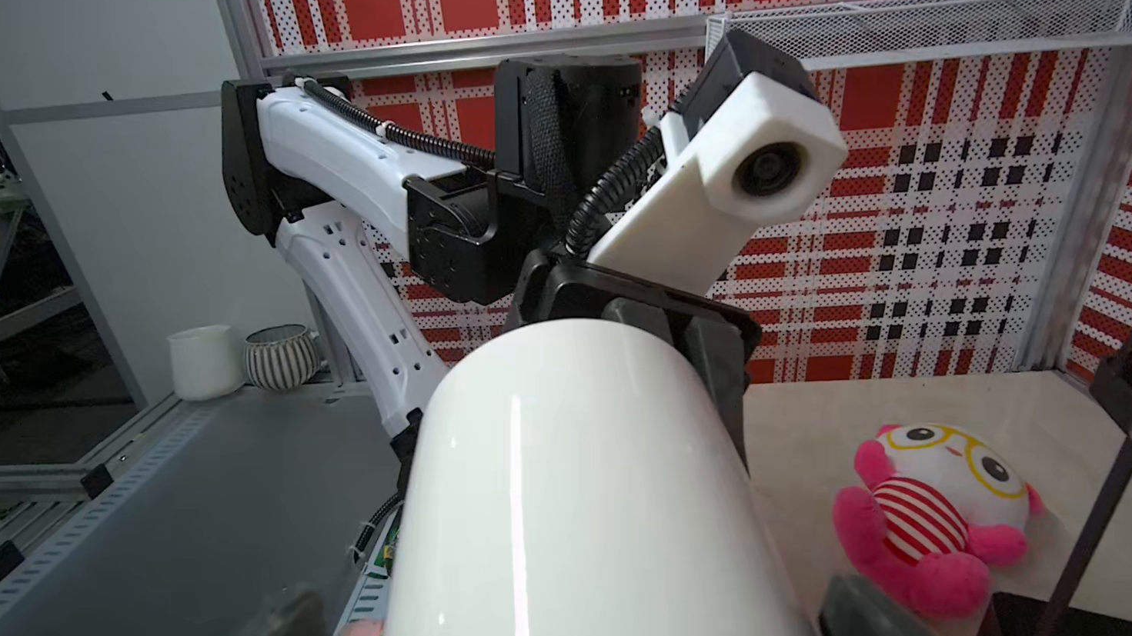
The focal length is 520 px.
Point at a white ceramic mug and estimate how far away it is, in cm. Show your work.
Location: (202, 347)
Opposite edges: (200, 327), (211, 398)
Size in pixels = sqrt((211 - 200)^2 + (398 - 327)^2) = 72 px
True size ≈ 10.2 cm
Distance from the camera = focal length * true size / size in pixels = 520 * 10.2 / 72 = 73.7 cm
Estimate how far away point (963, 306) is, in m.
0.74
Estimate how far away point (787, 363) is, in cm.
79.3
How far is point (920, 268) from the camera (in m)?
0.72
